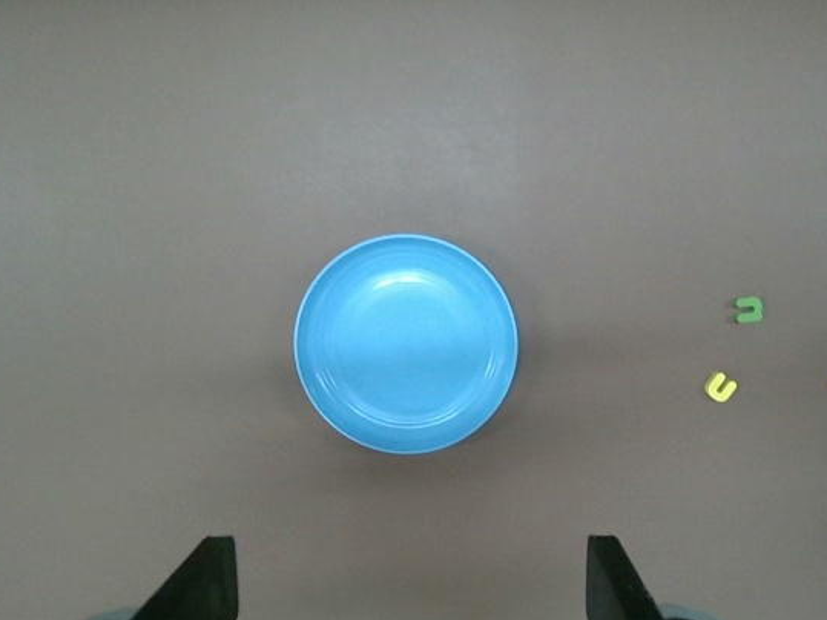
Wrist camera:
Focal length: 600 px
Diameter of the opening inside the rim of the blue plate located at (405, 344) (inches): 7
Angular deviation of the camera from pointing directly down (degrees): 7
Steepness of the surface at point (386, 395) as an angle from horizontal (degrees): 4
